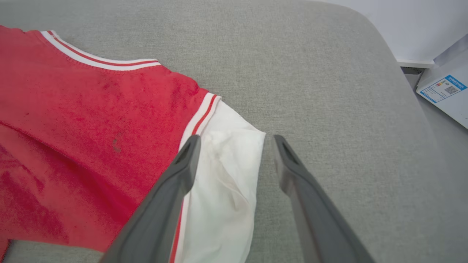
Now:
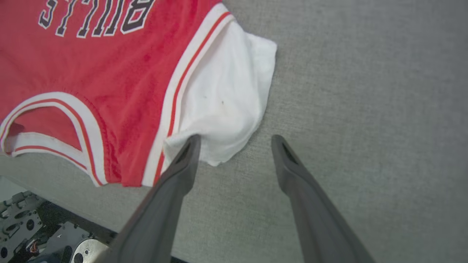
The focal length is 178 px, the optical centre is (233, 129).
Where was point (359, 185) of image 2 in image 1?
out of view
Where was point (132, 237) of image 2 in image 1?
on the gripper
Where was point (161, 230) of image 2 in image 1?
on the gripper
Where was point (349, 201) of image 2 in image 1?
out of view
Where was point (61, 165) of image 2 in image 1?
out of view
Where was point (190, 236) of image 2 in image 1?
out of view
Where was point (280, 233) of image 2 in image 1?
out of view
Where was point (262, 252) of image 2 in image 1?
out of view
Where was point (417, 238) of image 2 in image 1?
out of view
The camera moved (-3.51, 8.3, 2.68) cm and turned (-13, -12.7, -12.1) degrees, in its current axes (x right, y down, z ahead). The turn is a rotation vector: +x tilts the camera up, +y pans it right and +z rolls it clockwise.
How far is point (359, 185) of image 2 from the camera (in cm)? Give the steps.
In image 1: out of view, so can't triangulate
Depth by eye: about 12.4 cm
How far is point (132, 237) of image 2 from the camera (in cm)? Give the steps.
In image 1: it moves with the camera, so can't triangulate
Depth by eye: about 5.4 cm
